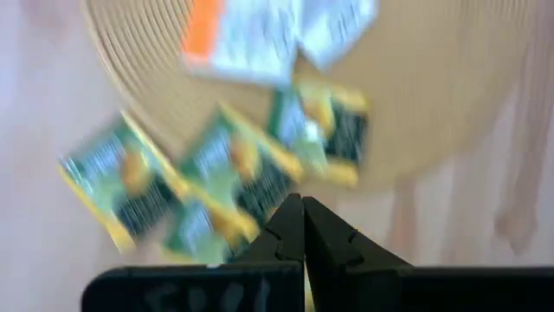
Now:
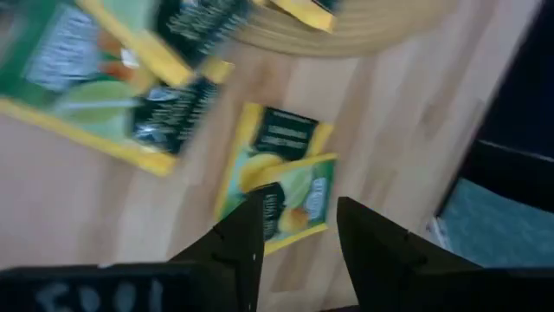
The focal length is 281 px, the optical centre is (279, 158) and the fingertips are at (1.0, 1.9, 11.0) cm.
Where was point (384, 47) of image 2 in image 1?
[419, 176]
